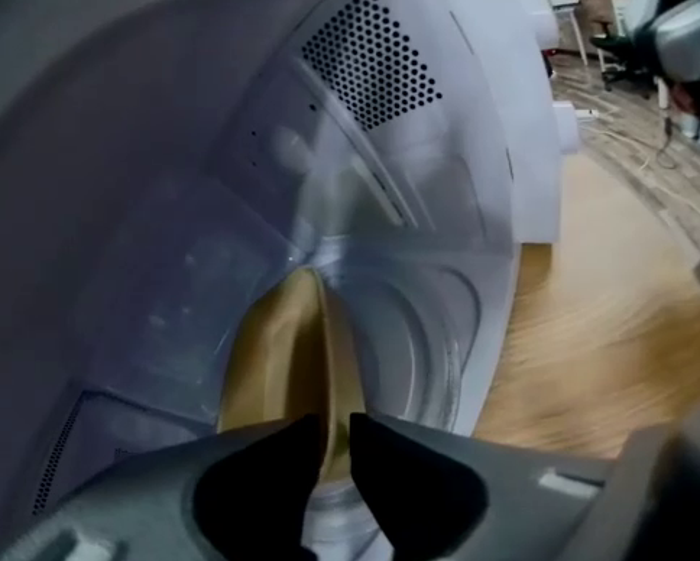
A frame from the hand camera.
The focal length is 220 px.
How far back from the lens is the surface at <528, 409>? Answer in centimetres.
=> Somewhere near 11.5 centimeters.
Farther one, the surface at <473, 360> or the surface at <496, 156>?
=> The surface at <473, 360> is further.
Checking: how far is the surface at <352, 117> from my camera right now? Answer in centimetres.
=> 10.9 centimeters from the camera.
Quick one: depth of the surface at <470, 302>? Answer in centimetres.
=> I'd estimate 14.7 centimeters.
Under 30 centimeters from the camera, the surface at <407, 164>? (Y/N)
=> Y
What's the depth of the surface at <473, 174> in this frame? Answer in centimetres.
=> Roughly 10.8 centimeters from the viewpoint.
